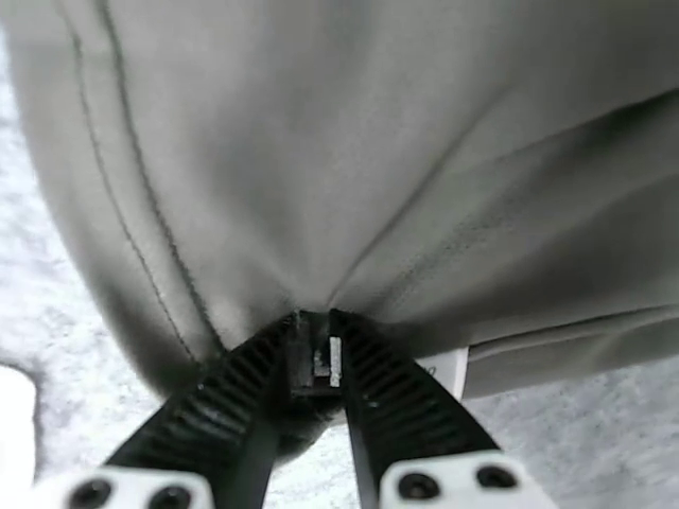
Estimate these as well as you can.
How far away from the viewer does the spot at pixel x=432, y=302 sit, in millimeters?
around 119 mm
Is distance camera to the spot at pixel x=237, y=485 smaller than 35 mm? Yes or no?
no
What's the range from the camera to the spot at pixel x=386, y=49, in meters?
around 0.098 m
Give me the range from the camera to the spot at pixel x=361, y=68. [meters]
around 0.099 m
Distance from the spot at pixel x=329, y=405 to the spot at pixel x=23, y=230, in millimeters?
around 83 mm
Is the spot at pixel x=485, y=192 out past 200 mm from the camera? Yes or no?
no
